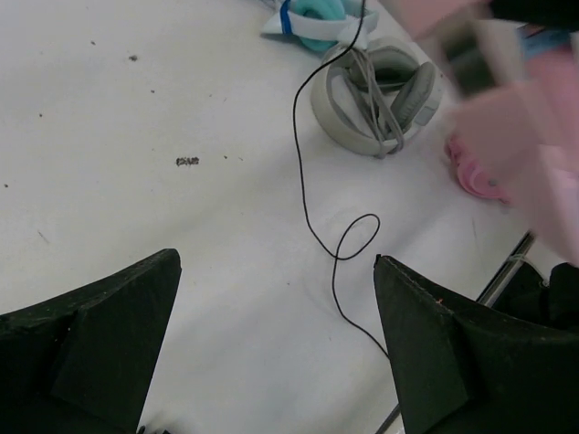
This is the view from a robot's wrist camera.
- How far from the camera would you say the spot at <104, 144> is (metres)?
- About 0.418 m
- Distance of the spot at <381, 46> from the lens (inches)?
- About 21.1 in
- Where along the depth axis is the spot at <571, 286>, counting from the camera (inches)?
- About 16.5 in
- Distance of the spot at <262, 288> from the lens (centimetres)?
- About 41.5 cm
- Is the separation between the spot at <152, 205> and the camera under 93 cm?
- Yes
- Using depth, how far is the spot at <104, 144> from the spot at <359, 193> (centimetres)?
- About 33.7 cm
